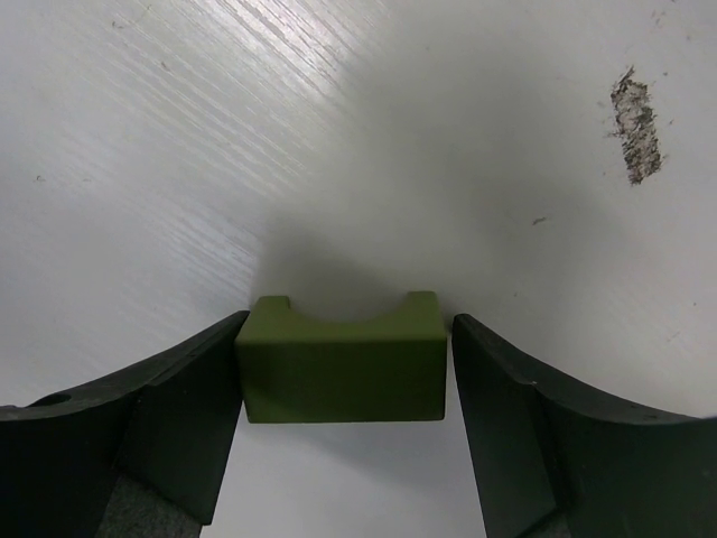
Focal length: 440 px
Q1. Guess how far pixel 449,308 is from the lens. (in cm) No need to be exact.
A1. 15 cm

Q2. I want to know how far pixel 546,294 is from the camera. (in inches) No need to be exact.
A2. 6 in

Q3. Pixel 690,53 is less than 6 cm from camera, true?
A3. no

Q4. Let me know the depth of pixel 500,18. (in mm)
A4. 116 mm

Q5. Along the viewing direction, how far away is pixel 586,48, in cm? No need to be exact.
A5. 12 cm

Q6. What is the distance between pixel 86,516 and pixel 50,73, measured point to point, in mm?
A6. 119 mm

